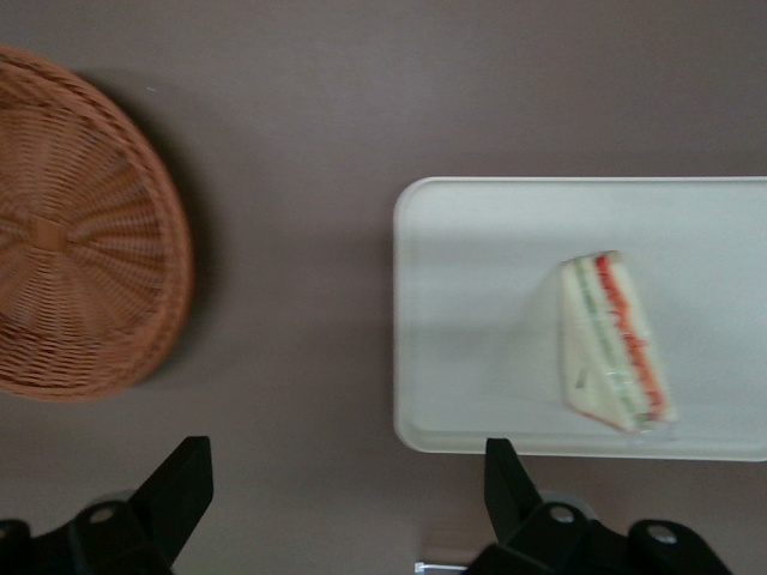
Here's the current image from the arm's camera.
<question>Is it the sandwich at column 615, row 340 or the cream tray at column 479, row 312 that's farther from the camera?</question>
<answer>cream tray</answer>
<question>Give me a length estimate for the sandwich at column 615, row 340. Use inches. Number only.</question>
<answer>5.8</answer>
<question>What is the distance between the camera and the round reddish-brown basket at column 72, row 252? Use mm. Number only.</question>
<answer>418</answer>
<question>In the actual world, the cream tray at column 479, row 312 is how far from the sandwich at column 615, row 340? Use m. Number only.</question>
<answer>0.115</answer>
